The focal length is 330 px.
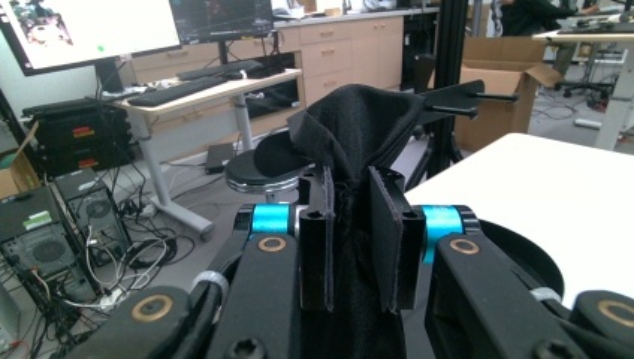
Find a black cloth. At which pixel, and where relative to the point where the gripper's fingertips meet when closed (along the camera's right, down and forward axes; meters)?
(359,135), offset (0.005, -0.023, 0.002)

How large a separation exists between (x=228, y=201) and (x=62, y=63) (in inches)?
38.09

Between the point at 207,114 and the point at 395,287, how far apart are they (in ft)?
6.368

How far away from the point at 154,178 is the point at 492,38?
81.92 inches

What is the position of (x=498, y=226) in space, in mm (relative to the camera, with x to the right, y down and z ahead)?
(202, 52, 360)

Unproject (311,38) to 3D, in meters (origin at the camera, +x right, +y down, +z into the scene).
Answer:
(-0.047, -1.207, 2.763)

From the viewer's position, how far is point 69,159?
7.127 ft

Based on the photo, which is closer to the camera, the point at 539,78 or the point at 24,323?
the point at 24,323

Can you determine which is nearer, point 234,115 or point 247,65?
point 247,65

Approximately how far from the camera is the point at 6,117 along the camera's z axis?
204.5cm

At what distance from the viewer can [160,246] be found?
4.856ft

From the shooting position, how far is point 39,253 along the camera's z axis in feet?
3.478

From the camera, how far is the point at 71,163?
2.185 metres

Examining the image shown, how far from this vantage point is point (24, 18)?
1.060m

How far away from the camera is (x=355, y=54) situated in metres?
3.109

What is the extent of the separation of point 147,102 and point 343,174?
1.281m

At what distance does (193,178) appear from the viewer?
2.139 metres
